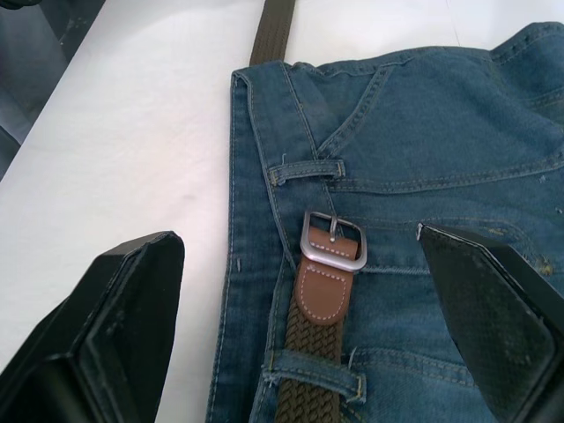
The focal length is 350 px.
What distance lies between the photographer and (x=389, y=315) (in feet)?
0.62

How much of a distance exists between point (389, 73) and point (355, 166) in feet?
0.39

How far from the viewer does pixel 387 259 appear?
20.8 cm

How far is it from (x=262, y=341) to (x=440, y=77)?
0.927 ft

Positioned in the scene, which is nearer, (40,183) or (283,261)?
(283,261)

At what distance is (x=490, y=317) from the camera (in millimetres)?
69

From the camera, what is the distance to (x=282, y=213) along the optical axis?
0.720ft

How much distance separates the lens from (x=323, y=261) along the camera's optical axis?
0.18 meters

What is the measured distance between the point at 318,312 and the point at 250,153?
12.6 cm

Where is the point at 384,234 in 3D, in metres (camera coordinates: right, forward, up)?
(0.065, 0.218, -0.016)

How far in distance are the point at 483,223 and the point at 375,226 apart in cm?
7.5

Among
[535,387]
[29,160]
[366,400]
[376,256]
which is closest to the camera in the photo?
[535,387]

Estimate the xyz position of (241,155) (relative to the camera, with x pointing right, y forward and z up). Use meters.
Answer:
(-0.029, 0.248, 0.038)

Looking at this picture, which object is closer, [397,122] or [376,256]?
[376,256]

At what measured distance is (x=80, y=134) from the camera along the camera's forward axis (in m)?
0.28

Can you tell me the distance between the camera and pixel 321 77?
0.30 metres

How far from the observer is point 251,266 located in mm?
205

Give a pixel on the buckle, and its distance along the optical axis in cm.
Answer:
[332,242], 19.5 cm
